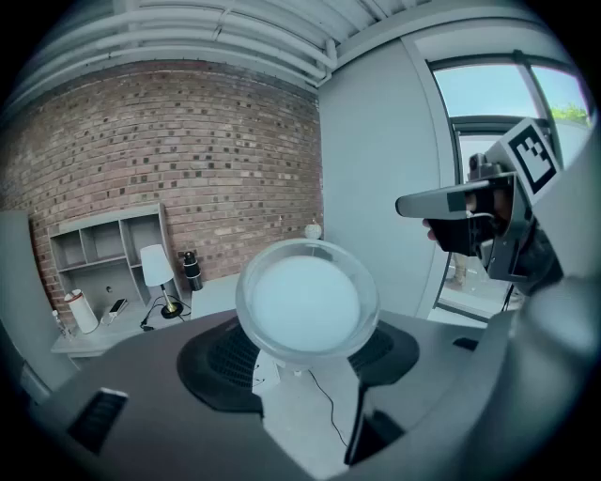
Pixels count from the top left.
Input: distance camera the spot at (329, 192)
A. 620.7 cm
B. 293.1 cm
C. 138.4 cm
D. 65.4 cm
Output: C. 138.4 cm
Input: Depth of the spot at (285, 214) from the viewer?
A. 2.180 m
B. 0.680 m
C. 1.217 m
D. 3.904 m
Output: C. 1.217 m
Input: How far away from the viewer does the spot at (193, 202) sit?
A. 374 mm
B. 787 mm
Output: B. 787 mm
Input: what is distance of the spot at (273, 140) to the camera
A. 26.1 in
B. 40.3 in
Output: B. 40.3 in
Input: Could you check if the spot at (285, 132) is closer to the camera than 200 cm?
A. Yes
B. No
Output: A. Yes
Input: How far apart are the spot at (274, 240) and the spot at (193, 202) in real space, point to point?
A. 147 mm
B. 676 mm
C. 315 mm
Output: B. 676 mm
